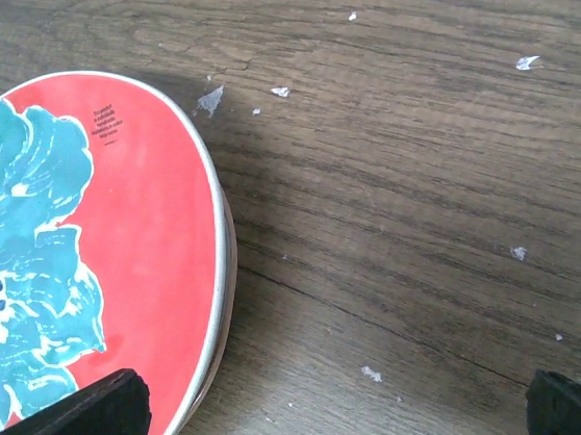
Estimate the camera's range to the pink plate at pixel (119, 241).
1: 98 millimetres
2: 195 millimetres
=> 2
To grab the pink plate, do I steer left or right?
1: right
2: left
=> 2
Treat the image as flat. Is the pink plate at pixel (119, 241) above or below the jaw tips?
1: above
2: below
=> 1
